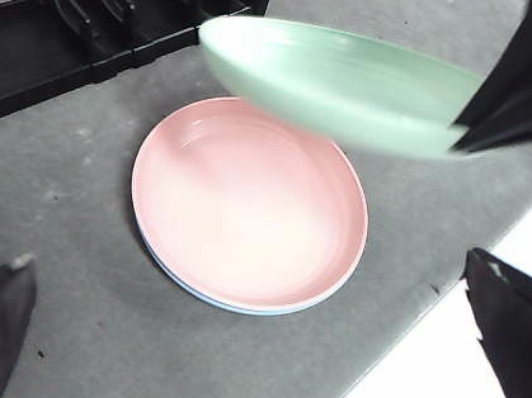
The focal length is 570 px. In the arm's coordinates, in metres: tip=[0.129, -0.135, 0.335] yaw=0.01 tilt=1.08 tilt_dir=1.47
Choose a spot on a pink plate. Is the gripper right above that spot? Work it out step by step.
Pink plate: at (249, 203)
Going straight down, the gripper lands: below the image
Error right in the image ≈ 0.058 m
Error up in the image ≈ 0.223 m
Image right, in the arm's axes = (cos(yaw), sin(yaw)) = (cos(0.01), sin(0.01)) = (1.000, 0.010)
Image up, in the arm's axes = (-sin(yaw), cos(yaw)) = (-0.010, 1.000)
Move = error right × image right + error up × image up = 0.058 × (1.000, 0.010) + 0.223 × (-0.010, 1.000) = (0.056, 0.224) m
Goal = tip + move = (0.129, -0.135) + (0.056, 0.224) = (0.185, 0.089) m
Distance to move = √(0.056² + 0.224²) = 0.231 m
Lined up (within 0.02 m)? 0.231 ≥ 0.02, so no
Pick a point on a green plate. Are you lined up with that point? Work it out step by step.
Green plate: at (390, 86)
Going straight down, the gripper lands: below the image
Error right in the image ≈ 0.120 m
Error up in the image ≈ 0.214 m
Image right, in the arm's axes = (cos(yaw), sin(yaw)) = (cos(0.01), sin(0.01)) = (1.000, 0.010)
Image up, in the arm's axes = (-sin(yaw), cos(yaw)) = (-0.010, 1.000)
Move = error right × image right + error up × image up = 0.120 × (1.000, 0.010) + 0.214 × (-0.010, 1.000) = (0.118, 0.215) m
Goal = tip + move = (0.129, -0.135) + (0.118, 0.215) = (0.247, 0.080) m
Distance to move = √(0.118² + 0.215²) = 0.245 m
Lined up (within 0.02 m)? 0.245 ≥ 0.02, so no
